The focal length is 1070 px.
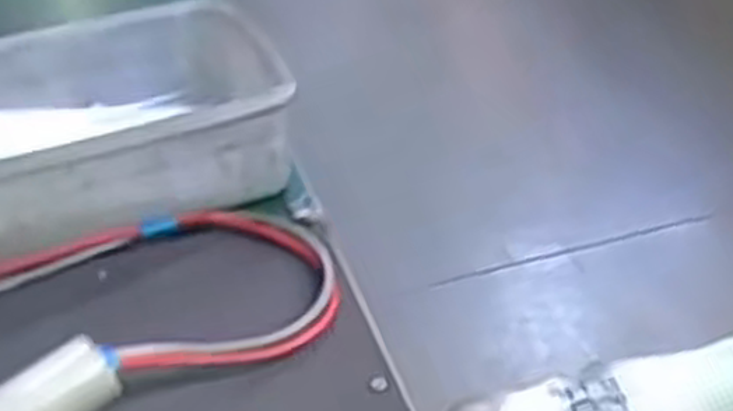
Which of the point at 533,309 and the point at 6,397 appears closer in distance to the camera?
the point at 6,397

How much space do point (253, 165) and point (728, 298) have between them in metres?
1.402

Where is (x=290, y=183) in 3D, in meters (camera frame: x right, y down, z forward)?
(-0.043, -0.012, 0.609)

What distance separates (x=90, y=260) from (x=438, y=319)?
3.704 ft

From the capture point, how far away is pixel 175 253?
0.568 m

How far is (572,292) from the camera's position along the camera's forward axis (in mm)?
1705

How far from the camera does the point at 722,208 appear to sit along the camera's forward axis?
1813 mm

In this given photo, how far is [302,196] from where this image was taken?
60.8 centimetres

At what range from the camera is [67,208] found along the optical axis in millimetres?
550

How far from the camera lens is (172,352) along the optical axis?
1.530 ft

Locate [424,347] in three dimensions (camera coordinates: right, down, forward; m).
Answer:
(0.086, 0.211, 1.580)

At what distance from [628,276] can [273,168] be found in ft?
4.191

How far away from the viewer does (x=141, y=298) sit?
0.561 m

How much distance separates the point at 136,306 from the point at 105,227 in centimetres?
4.6

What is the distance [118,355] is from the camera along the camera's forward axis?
45.3 cm

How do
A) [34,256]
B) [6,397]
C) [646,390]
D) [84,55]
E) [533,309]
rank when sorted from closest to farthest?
[646,390] < [6,397] < [34,256] < [84,55] < [533,309]

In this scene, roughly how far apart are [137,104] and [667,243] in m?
1.288

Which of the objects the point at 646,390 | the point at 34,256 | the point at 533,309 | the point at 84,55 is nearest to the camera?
the point at 646,390

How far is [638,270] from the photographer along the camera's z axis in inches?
69.54

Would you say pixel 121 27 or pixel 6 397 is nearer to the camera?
pixel 6 397

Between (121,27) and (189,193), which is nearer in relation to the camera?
(189,193)

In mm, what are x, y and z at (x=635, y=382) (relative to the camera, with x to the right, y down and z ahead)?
(92, 60, 360)

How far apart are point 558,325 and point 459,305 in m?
0.161
